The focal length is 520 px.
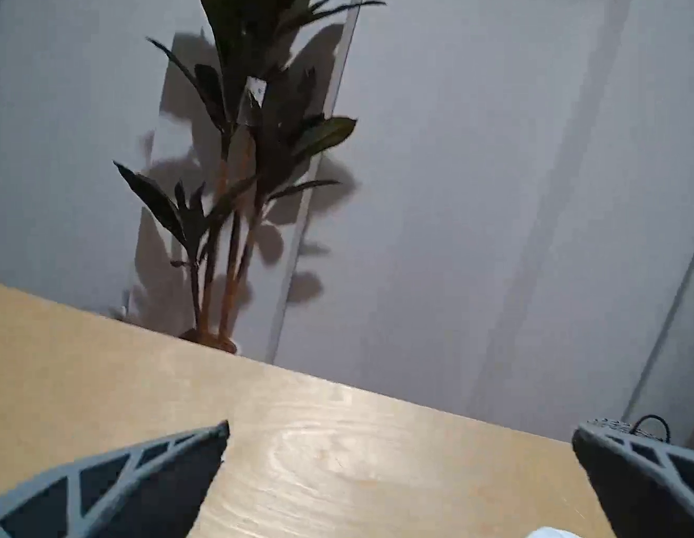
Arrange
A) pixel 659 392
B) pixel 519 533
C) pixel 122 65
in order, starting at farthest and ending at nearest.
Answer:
pixel 659 392 > pixel 122 65 > pixel 519 533

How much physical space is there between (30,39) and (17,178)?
506 millimetres

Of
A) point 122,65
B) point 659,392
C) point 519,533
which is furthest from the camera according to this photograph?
point 659,392

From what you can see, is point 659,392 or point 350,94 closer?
point 350,94

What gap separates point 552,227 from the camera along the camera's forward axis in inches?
63.71

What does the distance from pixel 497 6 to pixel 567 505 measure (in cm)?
166.0

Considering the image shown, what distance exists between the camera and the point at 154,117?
1.799 m

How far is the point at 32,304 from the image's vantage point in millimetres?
507

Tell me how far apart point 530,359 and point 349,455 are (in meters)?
1.484

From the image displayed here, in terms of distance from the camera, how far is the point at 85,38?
1.752m

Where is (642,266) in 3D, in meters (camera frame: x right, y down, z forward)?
(0.987, -0.016, 1.594)

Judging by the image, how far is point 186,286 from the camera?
176.1cm

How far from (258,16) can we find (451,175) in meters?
0.820

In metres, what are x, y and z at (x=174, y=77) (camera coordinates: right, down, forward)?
(-0.538, -0.591, 1.598)

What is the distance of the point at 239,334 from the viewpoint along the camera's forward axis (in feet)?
5.853

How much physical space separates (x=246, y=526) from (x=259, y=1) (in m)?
1.271

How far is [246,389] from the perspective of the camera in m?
0.458

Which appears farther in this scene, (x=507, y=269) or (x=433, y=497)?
(x=507, y=269)

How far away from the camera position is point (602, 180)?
5.054 ft

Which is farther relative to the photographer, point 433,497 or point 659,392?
point 659,392

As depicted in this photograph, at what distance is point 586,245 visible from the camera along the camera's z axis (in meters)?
1.599

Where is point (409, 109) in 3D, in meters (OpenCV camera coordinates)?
(0.205, -0.549, 1.736)

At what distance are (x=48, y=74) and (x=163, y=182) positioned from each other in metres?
0.641
